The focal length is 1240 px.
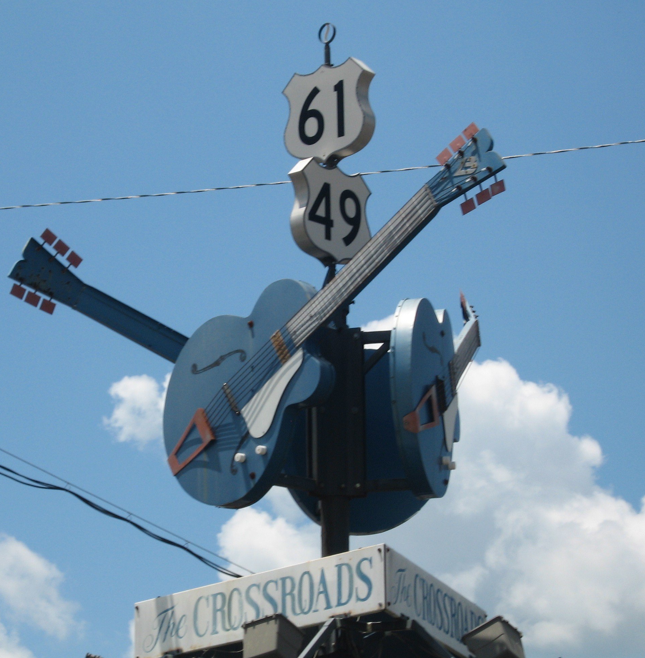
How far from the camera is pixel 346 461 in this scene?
1425 centimetres

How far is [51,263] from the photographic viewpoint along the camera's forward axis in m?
15.9

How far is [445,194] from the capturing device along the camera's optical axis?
13.9 metres

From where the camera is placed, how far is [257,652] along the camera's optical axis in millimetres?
11283

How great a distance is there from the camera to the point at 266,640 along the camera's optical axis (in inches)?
445

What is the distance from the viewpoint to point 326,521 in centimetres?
1418

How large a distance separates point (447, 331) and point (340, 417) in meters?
1.66

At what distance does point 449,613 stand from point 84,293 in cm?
635

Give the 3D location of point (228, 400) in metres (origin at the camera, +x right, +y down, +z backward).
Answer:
(-1.09, 0.84, -14.48)

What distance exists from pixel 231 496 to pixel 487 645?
133 inches

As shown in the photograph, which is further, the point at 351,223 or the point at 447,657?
the point at 351,223

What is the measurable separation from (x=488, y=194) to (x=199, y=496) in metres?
4.77

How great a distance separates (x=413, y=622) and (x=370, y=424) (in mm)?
2978

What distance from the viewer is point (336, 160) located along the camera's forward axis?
15662mm

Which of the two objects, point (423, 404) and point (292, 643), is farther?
point (423, 404)

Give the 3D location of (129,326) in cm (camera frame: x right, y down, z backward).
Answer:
(-250, -3, -1604)

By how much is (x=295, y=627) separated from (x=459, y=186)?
5.24 meters

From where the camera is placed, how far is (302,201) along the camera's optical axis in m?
15.1

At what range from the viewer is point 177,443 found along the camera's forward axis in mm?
14775

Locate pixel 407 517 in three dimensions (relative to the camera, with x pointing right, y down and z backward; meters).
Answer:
(1.01, 2.23, -14.75)

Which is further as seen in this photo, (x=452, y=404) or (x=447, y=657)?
(x=452, y=404)
